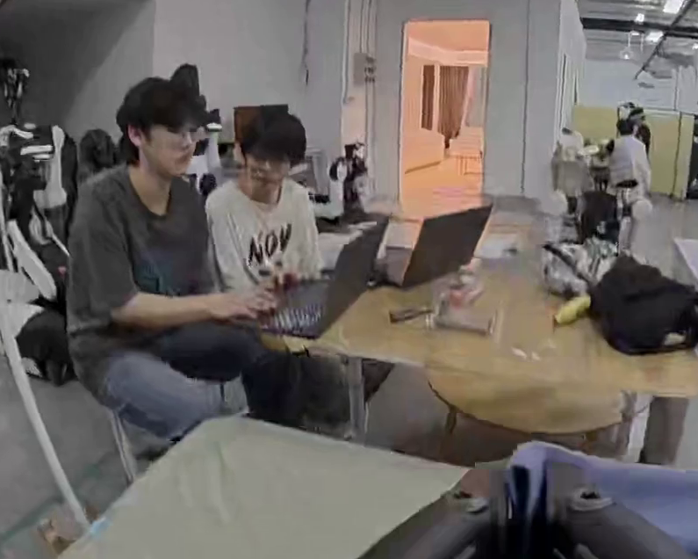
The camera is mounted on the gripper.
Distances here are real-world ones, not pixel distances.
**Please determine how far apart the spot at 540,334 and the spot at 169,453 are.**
0.85 metres or so.

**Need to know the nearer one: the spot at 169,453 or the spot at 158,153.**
That would be the spot at 169,453.

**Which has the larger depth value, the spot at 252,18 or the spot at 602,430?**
It's the spot at 252,18.

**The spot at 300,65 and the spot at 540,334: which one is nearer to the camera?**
It looks like the spot at 540,334 is nearer.

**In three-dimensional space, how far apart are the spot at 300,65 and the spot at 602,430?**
roughly 5.64 metres

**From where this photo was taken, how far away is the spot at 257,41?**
Roughly 5.21 metres from the viewpoint.

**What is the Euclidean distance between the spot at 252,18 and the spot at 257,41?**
Roughly 0.27 metres.

